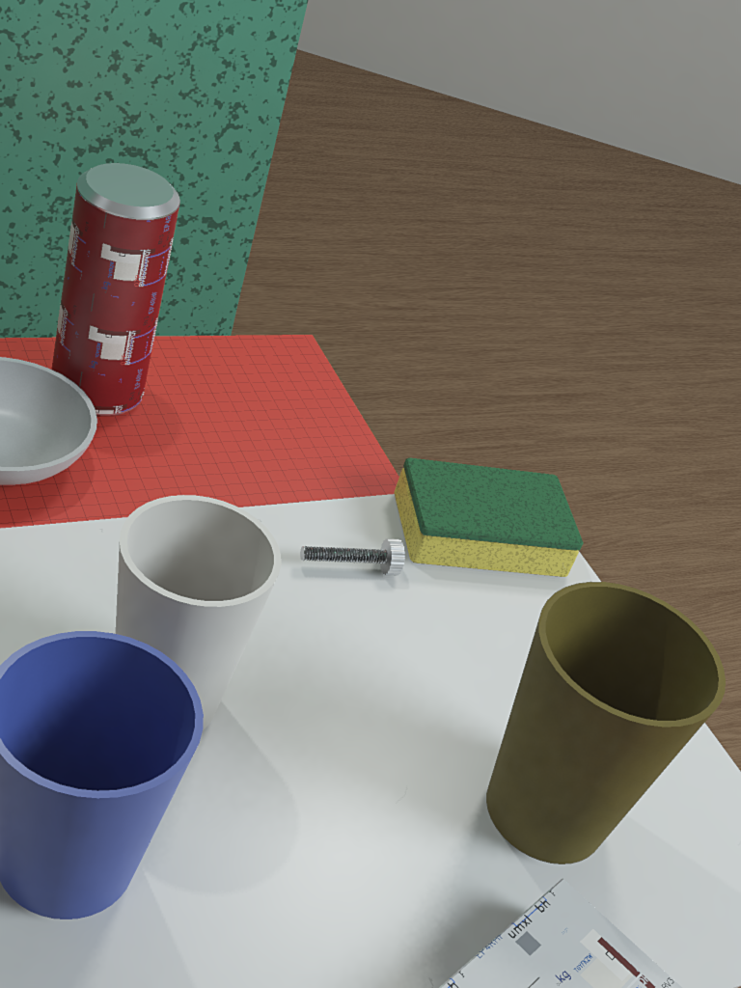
Operator: For my depth test, please say which of the surface at [30, 836] and the sponge @ [486, 518] is the farther object.
Robot: sponge @ [486, 518]
Operator: Which lies at the greater depth: the surface at [3, 141] or the bolt @ [383, 556]?
Robot: surface at [3, 141]
Operator: The surface at [308, 8] and the surface at [704, 710]: which of them is farther from the lens?
Robot: surface at [308, 8]
Operator: From the camera's point of view, which is nearer: the surface at [724, 710] or the cup @ [585, 742]?
Robot: cup @ [585, 742]
Operator: Estimate the distance from the camera to the surface at [201, 605]. Answer in centimetres. Number only.
Robot: 53.1
Operator: Could you work out the distance between the bolt @ [383, 556] and the surface at [724, 710]? Answer in centimetres. Number only.
Robot: 117.0
Operator: distance camera the surface at [701, 662]
Answer in centimetres. Number only.
Robot: 57.1
